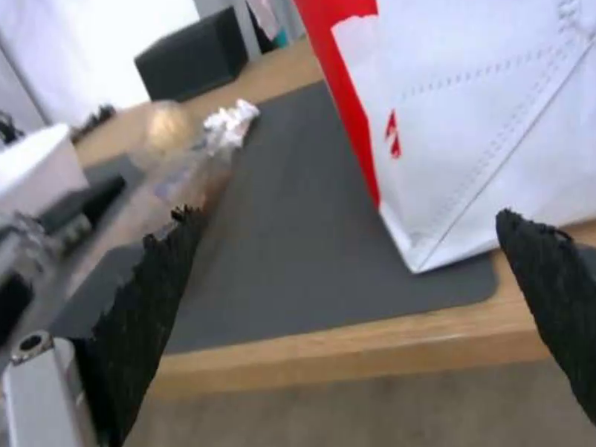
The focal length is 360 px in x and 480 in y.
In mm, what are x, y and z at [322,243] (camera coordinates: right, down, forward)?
(21, 13, 310)

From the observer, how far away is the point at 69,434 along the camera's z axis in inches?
2.49

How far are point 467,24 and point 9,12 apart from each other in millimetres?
1170

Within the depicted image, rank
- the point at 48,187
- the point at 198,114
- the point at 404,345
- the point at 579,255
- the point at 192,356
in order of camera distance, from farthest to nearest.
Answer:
the point at 198,114, the point at 48,187, the point at 192,356, the point at 404,345, the point at 579,255

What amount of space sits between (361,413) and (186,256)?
1.076 metres

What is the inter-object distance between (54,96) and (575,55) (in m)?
1.207

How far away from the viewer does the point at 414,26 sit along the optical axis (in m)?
0.179

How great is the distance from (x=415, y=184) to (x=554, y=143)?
0.076 metres

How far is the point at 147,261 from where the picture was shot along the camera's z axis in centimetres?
9.9

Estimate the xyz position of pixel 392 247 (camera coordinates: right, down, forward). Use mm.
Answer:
(72, 14, 273)

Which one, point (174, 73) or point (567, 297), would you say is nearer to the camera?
point (567, 297)

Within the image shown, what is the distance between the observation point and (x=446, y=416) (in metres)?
0.983

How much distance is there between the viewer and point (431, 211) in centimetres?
22.3

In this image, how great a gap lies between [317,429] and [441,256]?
0.983 m

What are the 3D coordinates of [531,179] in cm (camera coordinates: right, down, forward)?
(13.3, -1.9, 19.7)

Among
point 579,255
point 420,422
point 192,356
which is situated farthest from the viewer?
point 420,422

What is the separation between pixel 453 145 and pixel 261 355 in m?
0.164

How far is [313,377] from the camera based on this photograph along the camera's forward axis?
249 millimetres

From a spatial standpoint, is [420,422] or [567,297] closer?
[567,297]

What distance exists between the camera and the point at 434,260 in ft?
0.775

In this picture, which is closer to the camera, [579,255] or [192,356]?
[579,255]

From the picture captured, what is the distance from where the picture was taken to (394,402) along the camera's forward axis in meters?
1.066

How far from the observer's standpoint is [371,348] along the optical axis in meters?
0.228
